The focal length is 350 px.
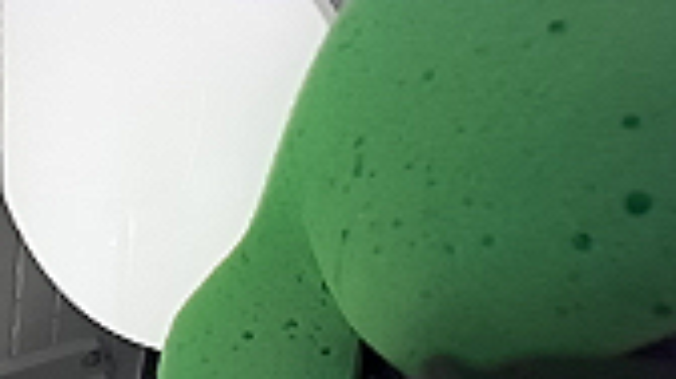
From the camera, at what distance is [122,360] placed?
1062 millimetres

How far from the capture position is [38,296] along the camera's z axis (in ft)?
2.621

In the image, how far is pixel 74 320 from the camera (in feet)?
2.921

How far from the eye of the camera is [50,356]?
85.3cm

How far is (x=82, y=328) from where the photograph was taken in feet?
3.008

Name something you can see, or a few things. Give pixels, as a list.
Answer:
- white lid (142, 151)
- sponge (472, 191)

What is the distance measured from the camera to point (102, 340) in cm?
97.9

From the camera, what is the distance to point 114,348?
102.3cm
